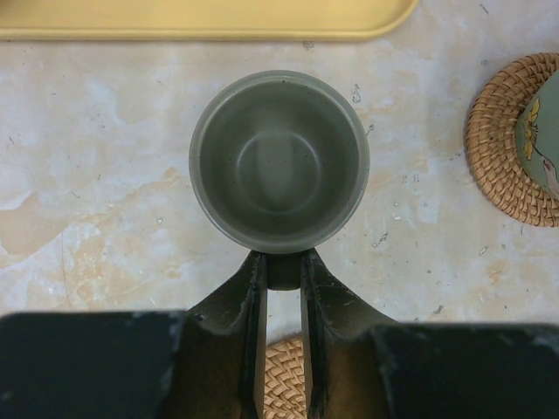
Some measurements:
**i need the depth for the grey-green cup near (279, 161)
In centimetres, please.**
Looks like 15.0 centimetres.

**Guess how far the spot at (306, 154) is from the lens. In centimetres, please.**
14.9 centimetres, roughly.

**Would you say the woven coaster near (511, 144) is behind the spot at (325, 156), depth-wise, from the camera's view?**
Yes.

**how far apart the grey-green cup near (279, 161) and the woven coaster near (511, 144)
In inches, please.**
That's roughly 5.4 inches.

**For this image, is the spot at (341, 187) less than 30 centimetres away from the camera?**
Yes.

